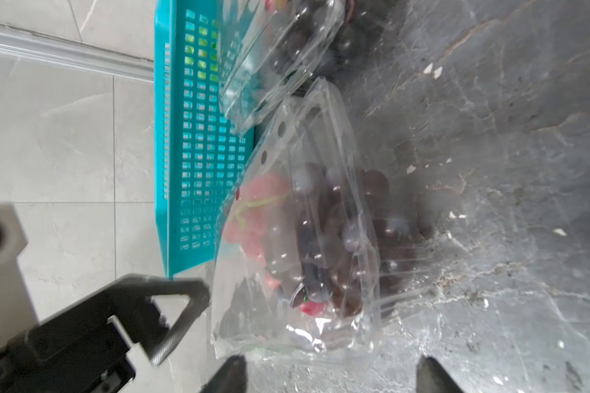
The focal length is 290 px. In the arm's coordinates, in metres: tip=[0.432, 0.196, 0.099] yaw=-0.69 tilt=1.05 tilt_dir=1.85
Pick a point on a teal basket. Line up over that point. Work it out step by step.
Teal basket: at (201, 155)
Going straight down, the gripper lands at: (480, 320)
Offset right in the picture ≈ -0.289 m
Offset up in the picture ≈ 0.114 m
Picture right, in the arm's axes = (cos(yaw), sin(yaw)) = (cos(-0.69), sin(-0.69)) = (0.771, -0.637)
Picture up, in the arm's axes = (-sin(yaw), cos(yaw)) = (0.637, 0.771)
Move = offset right × picture right + offset up × picture up = -0.289 × (0.771, -0.637) + 0.114 × (0.637, 0.771) = (-0.150, 0.272) m
Goal = tip + move = (0.432, 0.196) + (-0.150, 0.272) = (0.282, 0.468) m
Length of the move = √((-0.150)² + 0.272²) = 0.311 m
Lined up before the move (within 0.02 m)? 0.311 ≥ 0.02, so no
